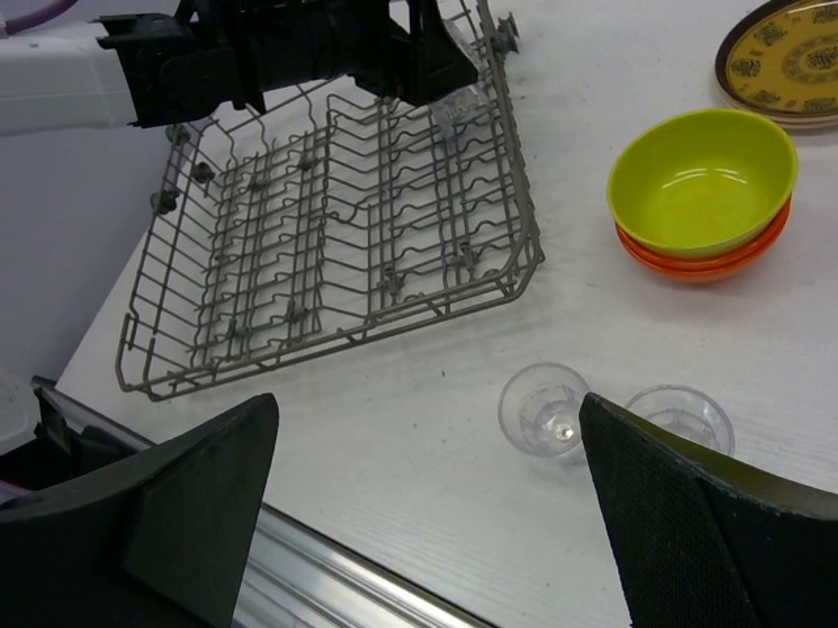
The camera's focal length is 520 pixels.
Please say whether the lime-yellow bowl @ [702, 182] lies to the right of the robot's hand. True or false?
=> true
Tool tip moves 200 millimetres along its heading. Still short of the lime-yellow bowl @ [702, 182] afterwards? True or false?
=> true
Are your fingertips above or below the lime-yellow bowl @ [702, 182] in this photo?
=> below
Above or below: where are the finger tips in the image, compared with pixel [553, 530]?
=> above
